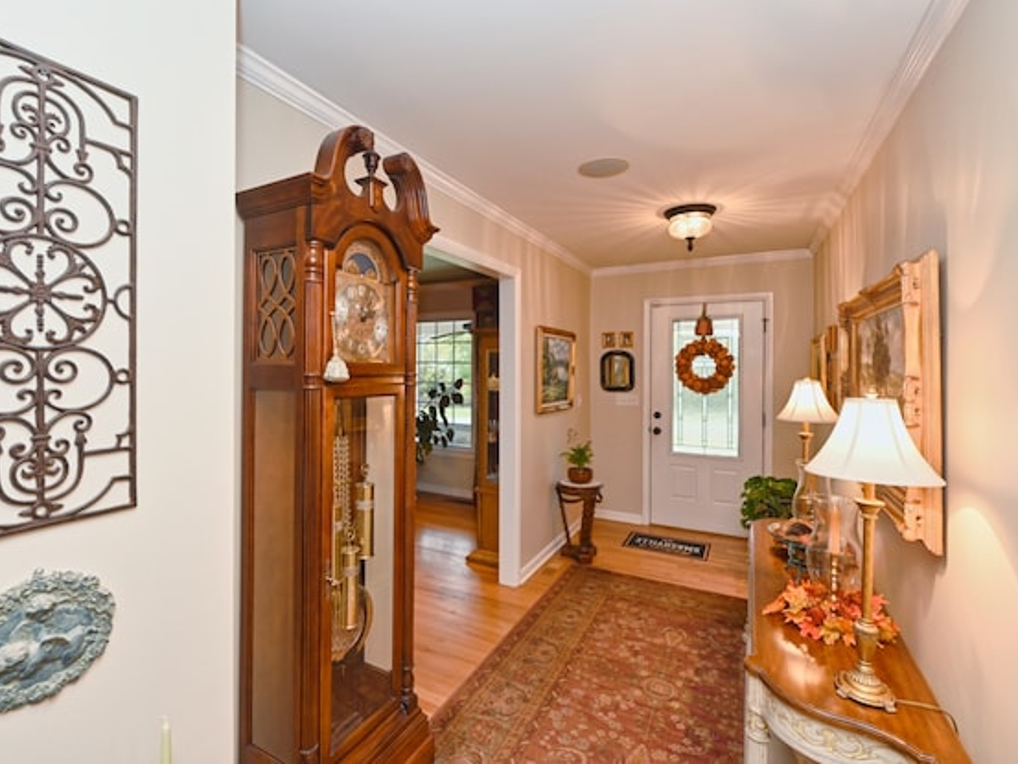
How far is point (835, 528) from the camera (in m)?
1.811
